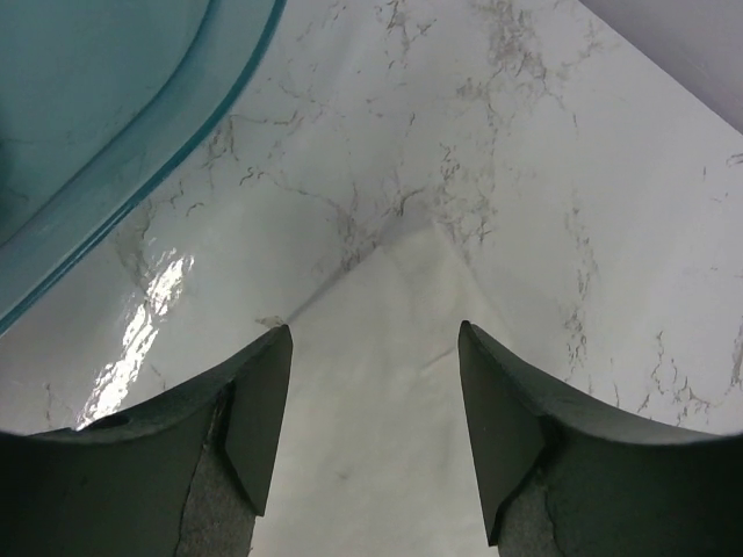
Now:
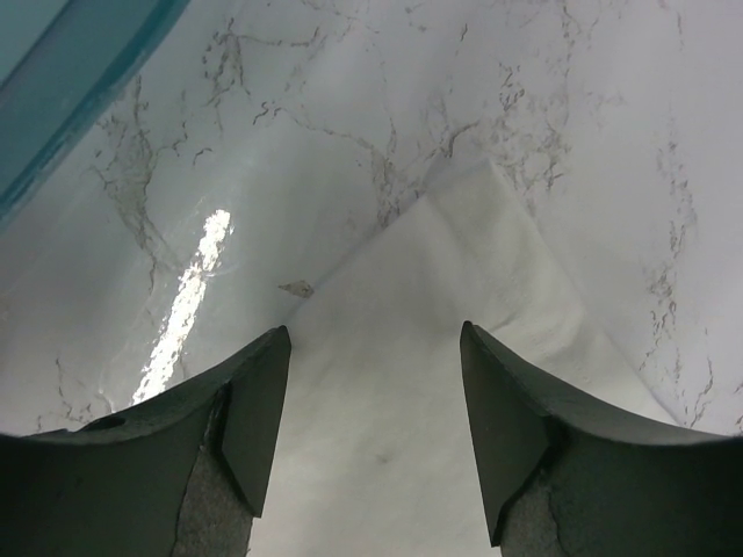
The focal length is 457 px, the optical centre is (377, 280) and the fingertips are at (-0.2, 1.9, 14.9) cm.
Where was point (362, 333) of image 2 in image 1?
[326, 362]
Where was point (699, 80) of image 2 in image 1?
[592, 162]
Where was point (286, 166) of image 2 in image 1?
[265, 219]
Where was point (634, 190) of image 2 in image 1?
[548, 245]
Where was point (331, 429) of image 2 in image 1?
[297, 449]
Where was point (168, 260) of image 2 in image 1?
[158, 295]
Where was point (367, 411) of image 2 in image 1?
[329, 432]
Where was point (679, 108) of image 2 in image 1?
[579, 182]
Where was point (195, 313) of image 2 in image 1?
[178, 342]
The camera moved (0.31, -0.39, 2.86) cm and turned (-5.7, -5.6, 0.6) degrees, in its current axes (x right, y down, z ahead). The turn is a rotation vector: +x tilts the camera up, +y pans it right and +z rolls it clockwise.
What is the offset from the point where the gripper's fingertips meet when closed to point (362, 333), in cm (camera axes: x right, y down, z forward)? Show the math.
In image 1: (326, 362)
Lens distortion: small
Without the rotation = (326, 362) rotated by (5.7, 5.6, -0.6) degrees = (372, 316)
Parallax in y = 316 − 333 = -17 px
Pixels from centre = 316 − 280 = 36 px
Depth = (focal length × move down − pixels from centre × move ahead) ÷ parallax = (457 × (-0.39) − 36 × 2.86) ÷ (-17) = (-178.23 − 102.96) ÷ (-17) = -281.19 ÷ (-17) = 16.5 cm
Right of the camera = (x − centre x) × depth ÷ focal length = (362 − 377) × 16.5 ÷ 457 = -0.5 cm
Down from the camera = (y − centre y) × depth ÷ focal length = (333 − 280) × 16.5 ÷ 457 = 1.9 cm
Offset = (right, down, depth) − fingertips = (-0.5, 1.9, 16.5) − (-0.2, 1.9, 14.9) = (-0.3, 0.0, 1.6) cm
If I closed now, would that point be between the fingertips? maybe
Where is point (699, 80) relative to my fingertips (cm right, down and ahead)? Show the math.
In image 1: (592, 162)
Lens distortion: small
Without the rotation = (592, 162) rotated by (5.7, 5.6, -0.6) degrees = (656, 101)
Parallax in x = 656 − 699 = -43 px
Pixels from centre = 656 − 377 = 279 px
Depth = (focal length × move right − pixels from centre × move ahead) ÷ parallax = (457 × 0.31 − 279 × 2.86) ÷ (-43) = (141.67 − 797.94) ÷ (-43) = -656.27 ÷ (-43) = 15.3 cm
Right of the camera ≈ 10.9 cm
Down from the camera ≈ -6.8 cm
Offset = (right, down, depth) − fingertips = (10.9, -6.8, 15.3) − (-0.2, 1.9, 14.9) = (11.1, -8.7, 0.4) cm
If I closed now, would that point be between the fingertips? no
